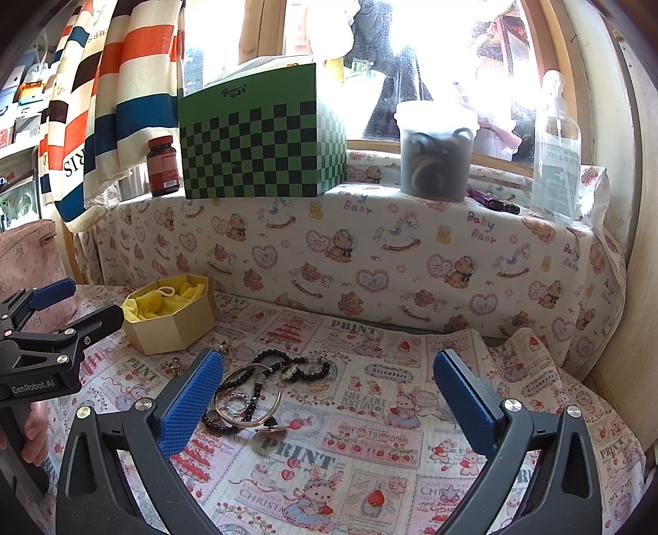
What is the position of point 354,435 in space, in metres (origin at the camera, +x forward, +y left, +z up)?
(0.160, -0.019, -0.116)

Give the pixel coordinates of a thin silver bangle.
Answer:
(251, 405)

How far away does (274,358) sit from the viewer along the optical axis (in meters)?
0.236

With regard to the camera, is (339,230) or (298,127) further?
(339,230)

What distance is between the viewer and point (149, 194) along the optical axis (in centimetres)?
38.3

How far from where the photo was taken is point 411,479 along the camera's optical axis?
12.3cm

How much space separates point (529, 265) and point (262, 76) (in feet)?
1.108

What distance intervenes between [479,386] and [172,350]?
0.267m

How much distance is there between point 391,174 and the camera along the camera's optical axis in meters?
0.323

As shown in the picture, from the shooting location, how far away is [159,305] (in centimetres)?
27.4

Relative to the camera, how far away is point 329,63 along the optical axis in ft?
1.719

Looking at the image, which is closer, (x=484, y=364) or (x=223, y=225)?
(x=484, y=364)

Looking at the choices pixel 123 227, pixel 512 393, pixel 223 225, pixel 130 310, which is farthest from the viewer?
pixel 123 227

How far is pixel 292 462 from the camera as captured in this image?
0.452 ft

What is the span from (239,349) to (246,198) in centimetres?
16.9

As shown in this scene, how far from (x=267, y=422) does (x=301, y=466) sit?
43 mm

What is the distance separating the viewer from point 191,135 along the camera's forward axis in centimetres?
22.6

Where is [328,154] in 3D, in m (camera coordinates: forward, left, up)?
(0.243, 0.000, 0.129)
